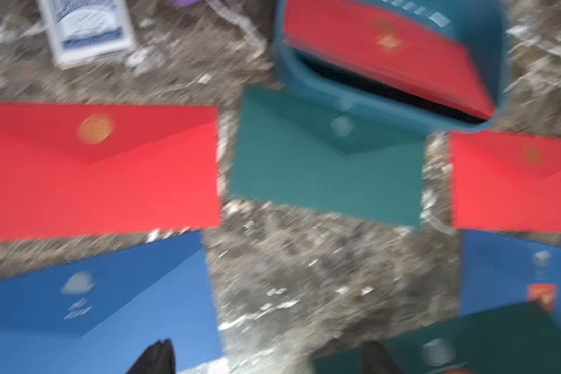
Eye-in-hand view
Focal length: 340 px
Say the robot moves its gripper 52 centimeters forward in the direction it's pointing. Would the fingertips end up past where they'd be level with the white printed card pack? -> yes
Hey, can you tell whether the gripper is left or right of the white printed card pack in this picture? -> right
